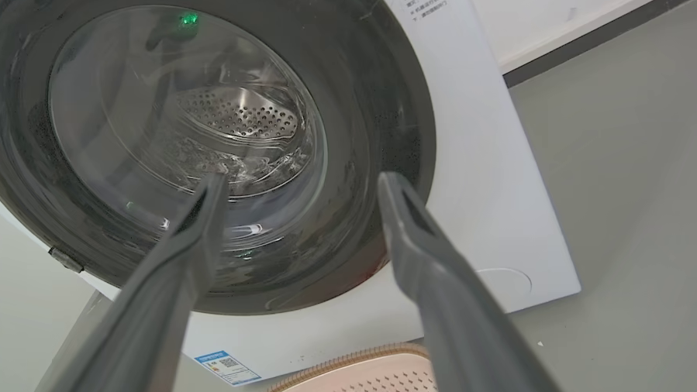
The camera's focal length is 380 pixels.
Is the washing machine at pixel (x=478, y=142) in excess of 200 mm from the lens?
yes
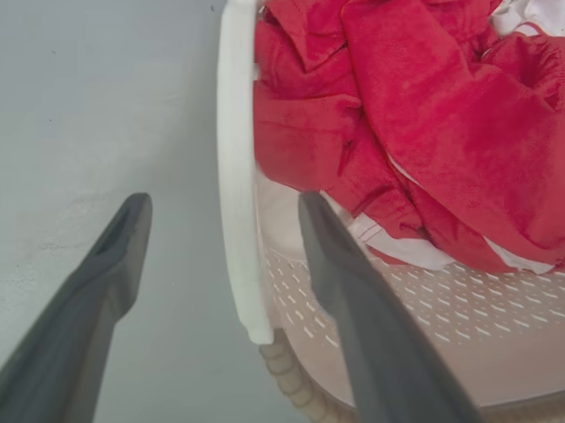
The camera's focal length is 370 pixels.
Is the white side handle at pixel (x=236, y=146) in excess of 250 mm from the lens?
no
